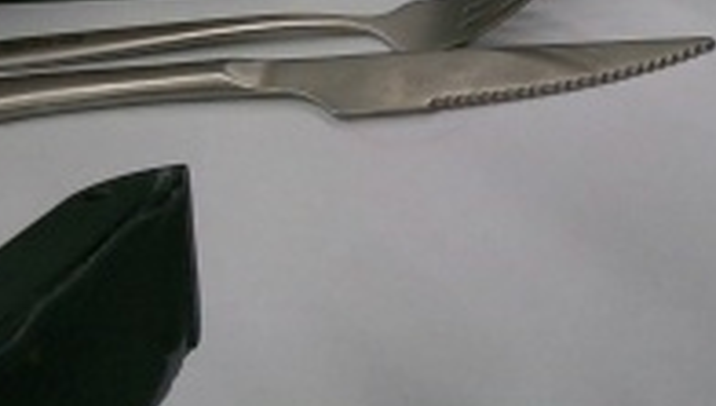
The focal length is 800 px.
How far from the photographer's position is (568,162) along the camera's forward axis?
17.6 cm

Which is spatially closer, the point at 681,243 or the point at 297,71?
the point at 681,243

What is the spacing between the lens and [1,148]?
23.7 centimetres

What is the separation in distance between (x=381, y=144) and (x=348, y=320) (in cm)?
4.7

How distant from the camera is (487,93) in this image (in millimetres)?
192

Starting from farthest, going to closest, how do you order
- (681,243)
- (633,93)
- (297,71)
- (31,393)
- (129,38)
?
1. (129,38)
2. (297,71)
3. (633,93)
4. (681,243)
5. (31,393)

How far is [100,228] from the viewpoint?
76mm

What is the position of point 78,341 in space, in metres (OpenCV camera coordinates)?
(-0.022, 0.011, 0.070)

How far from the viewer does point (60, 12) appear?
274mm

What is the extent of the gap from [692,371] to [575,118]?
6.7 cm

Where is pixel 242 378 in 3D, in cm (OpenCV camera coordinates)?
(-2.2, 3.5, 16.8)

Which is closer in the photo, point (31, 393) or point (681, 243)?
point (31, 393)

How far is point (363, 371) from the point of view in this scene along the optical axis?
0.527ft

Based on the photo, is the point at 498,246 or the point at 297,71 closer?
the point at 498,246

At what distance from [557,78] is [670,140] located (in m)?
0.033

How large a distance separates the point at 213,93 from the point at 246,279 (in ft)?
0.202

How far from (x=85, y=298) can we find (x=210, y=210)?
0.424ft

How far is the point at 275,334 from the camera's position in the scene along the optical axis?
172mm

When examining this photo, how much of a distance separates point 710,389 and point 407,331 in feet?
0.194

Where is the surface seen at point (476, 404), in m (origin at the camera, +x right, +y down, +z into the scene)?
(0.023, 0.037, 0.149)

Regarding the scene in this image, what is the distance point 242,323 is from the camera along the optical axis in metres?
0.176

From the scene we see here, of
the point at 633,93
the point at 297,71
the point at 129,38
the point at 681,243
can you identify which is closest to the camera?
the point at 681,243

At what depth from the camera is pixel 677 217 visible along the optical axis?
0.520ft
